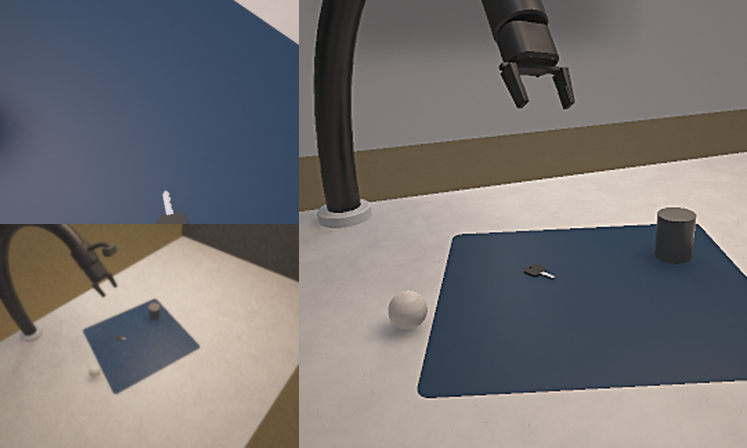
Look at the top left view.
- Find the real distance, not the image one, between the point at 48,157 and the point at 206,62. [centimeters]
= 17.3
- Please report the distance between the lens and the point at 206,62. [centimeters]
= 38.7
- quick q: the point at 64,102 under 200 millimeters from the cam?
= no
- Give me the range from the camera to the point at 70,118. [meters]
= 0.359
